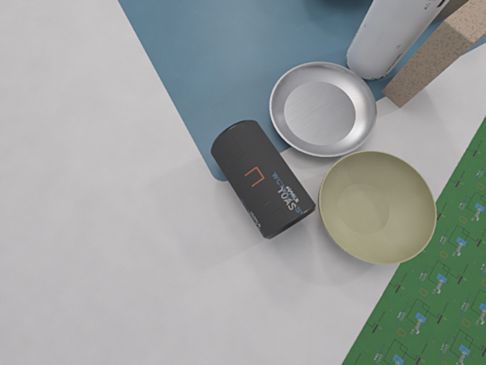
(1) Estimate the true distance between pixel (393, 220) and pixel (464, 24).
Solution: ~20 centimetres
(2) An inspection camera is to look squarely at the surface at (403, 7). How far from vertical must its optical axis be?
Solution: ~90°
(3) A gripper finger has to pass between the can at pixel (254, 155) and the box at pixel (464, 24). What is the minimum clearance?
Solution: ~18 centimetres
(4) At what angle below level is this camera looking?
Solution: ~76°
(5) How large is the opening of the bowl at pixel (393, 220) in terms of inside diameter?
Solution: ~12 centimetres
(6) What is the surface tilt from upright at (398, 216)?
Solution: ~66°
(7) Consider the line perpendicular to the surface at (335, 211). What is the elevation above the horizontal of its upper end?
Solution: ~67°
